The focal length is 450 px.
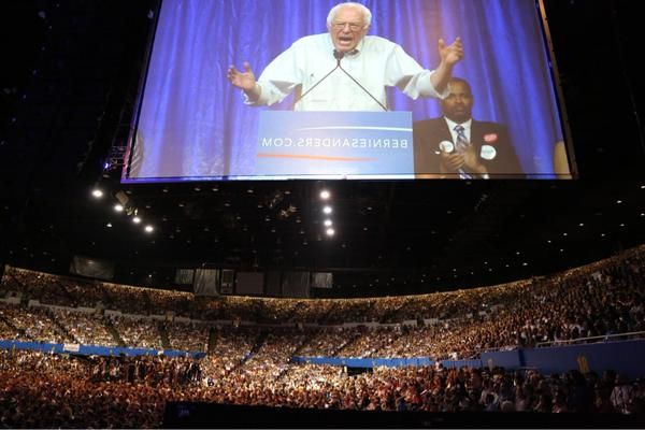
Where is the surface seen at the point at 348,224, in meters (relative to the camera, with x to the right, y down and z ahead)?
(1.22, 0.42, 20.98)

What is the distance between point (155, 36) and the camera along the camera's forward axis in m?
9.77

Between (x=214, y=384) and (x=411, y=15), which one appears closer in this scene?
(x=411, y=15)

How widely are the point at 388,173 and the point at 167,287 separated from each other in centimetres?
3471

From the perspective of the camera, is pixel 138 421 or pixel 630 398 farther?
pixel 138 421

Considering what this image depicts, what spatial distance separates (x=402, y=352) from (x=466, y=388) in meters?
23.1

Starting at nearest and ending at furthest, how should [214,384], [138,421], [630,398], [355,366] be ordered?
[630,398] < [138,421] < [214,384] < [355,366]

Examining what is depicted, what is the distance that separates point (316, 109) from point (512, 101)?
12.3 feet

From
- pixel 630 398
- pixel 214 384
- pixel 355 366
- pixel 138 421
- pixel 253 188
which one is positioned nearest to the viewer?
pixel 630 398

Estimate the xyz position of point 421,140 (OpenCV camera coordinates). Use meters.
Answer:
(1.85, -1.39, 8.45)

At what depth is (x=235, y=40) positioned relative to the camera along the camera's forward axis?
31.0 ft

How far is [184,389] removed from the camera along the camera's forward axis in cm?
1783

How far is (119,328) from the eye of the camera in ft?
122

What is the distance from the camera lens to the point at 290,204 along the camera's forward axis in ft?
58.4

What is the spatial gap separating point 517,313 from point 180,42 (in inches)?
895

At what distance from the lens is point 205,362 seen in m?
33.3

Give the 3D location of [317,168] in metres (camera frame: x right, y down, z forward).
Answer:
(-0.09, -0.85, 8.27)

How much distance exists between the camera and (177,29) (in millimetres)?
9703

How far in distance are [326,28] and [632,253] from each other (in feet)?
72.5

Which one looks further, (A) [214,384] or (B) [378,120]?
(A) [214,384]

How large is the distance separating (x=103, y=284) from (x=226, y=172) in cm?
3553

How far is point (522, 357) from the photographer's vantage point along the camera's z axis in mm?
14477

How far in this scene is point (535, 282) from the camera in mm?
30359
